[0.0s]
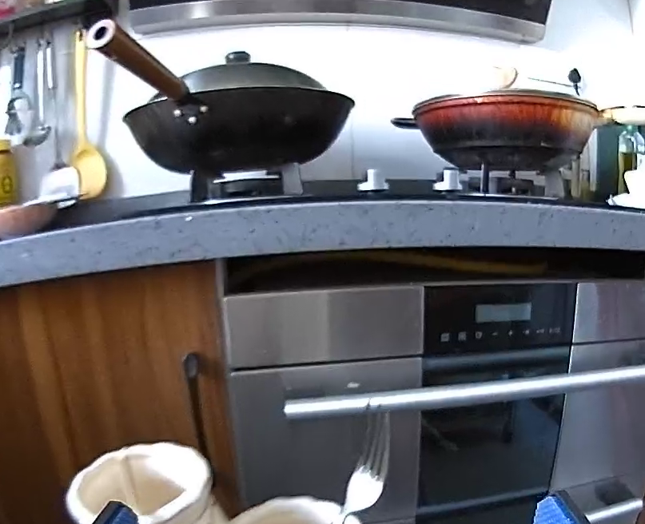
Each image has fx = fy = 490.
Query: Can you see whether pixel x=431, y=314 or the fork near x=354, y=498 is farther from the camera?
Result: pixel x=431, y=314
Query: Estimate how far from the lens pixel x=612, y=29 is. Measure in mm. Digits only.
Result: 1060
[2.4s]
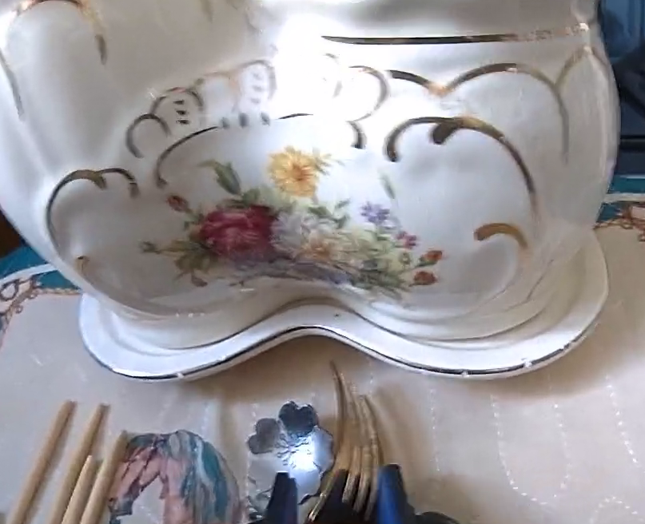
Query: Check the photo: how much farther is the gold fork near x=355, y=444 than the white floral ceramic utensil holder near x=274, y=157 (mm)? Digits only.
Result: 26
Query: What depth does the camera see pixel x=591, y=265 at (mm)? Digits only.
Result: 140
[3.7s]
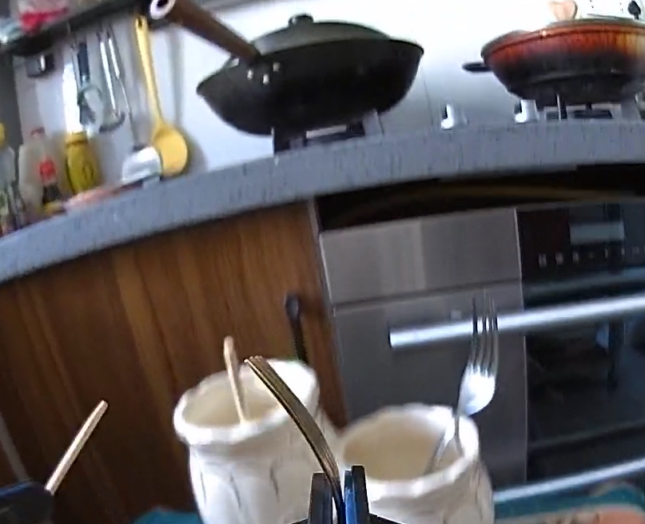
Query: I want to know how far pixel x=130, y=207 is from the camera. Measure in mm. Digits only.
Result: 457
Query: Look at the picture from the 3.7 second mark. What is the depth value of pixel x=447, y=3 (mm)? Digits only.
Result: 954
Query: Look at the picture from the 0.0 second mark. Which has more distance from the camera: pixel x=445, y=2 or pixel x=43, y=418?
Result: pixel x=445, y=2
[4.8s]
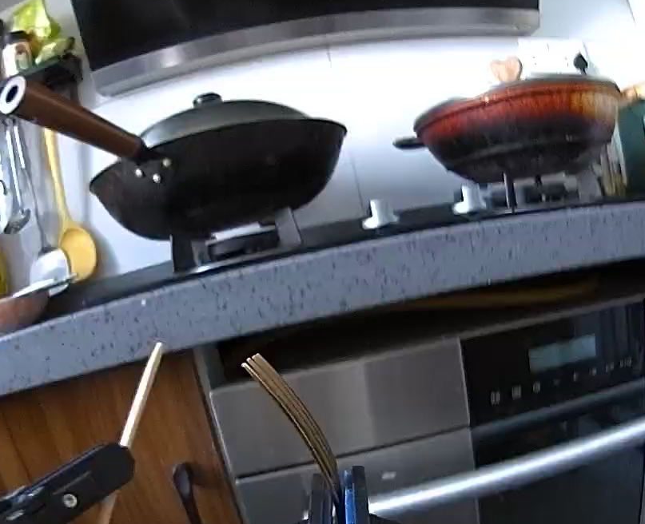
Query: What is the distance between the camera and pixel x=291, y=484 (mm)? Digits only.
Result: 363
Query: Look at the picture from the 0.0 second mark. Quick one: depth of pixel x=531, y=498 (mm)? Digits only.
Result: 547
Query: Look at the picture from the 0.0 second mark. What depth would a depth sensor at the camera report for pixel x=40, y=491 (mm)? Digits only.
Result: 465
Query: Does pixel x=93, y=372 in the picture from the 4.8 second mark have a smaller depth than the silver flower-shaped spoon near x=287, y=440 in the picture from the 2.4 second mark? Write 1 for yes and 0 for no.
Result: 0
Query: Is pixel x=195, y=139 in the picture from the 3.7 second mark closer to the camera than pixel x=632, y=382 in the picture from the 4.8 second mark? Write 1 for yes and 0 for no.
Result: 0
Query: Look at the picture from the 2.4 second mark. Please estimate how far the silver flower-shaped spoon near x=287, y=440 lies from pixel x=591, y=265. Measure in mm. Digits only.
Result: 109
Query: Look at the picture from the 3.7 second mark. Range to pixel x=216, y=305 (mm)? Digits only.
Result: 500
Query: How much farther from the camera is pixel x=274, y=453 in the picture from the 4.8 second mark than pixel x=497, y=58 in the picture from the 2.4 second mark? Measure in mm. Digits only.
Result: 284
